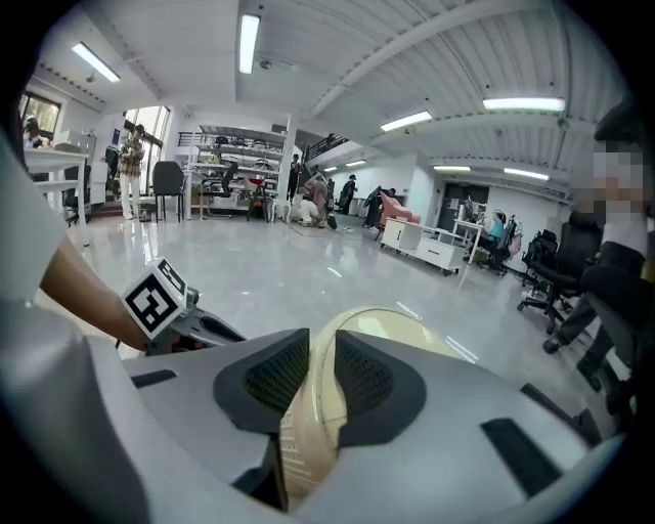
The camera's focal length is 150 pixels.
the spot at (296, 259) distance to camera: 1.15 m
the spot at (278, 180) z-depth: 3.40 m
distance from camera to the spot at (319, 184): 2.81 m
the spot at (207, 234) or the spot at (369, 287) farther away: The spot at (207, 234)
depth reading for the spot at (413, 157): 4.03 m
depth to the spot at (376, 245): 2.32 m
